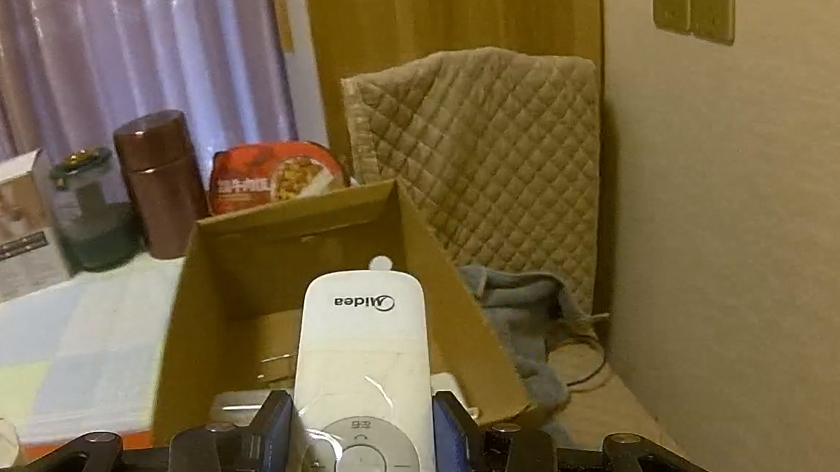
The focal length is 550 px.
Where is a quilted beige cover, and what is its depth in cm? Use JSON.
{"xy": [490, 135], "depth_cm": 80.9}
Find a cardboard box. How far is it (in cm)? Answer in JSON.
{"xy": [4, 204], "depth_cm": 65.1}
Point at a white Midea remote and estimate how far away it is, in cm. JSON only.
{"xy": [360, 470], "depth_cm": 12.5}
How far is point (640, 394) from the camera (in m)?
0.964
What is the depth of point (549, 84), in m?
0.786
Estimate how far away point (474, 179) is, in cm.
83.2
